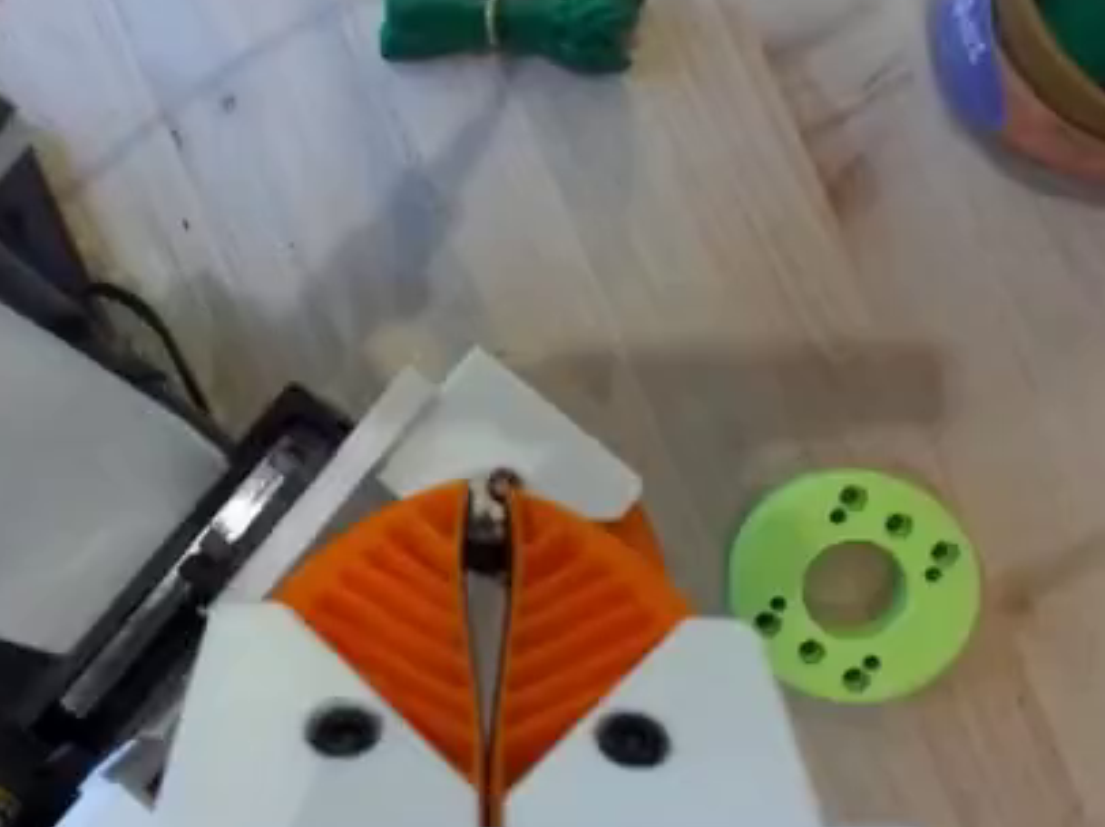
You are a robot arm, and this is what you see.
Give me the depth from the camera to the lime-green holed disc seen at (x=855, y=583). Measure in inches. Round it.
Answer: 15 inches
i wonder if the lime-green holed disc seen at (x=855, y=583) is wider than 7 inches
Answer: no
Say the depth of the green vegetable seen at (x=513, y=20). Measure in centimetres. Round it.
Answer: 38 centimetres
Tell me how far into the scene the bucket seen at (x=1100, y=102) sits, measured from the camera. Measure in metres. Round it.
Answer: 0.29 metres
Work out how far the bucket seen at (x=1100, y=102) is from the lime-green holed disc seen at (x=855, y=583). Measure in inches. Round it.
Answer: 7 inches
